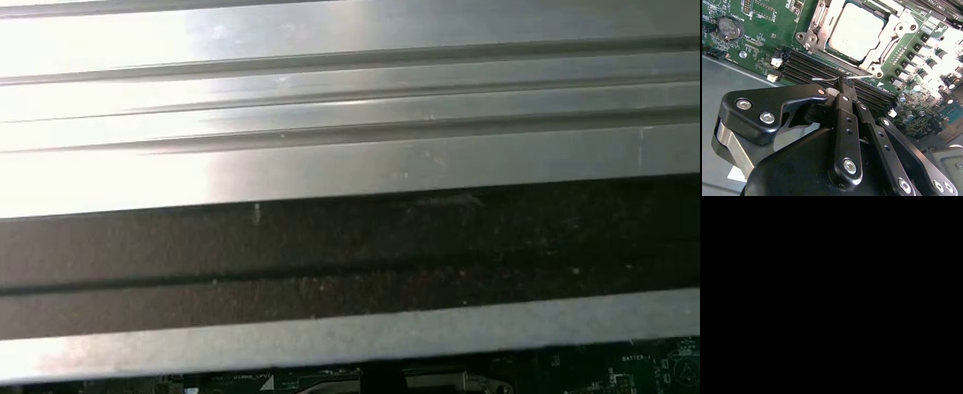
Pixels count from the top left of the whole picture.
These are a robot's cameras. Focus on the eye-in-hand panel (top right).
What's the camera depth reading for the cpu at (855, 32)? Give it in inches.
About 5.9 inches
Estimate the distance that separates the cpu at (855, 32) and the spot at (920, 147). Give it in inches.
About 7.4 inches
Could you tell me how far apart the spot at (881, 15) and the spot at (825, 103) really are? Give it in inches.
About 3.8 inches
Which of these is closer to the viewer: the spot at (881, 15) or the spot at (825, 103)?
The spot at (825, 103)
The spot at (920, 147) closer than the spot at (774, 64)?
No
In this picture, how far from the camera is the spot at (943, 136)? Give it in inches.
About 7.8 inches
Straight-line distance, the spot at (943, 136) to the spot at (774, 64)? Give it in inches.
About 8.5 inches
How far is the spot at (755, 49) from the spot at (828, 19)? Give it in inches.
About 3.4 inches
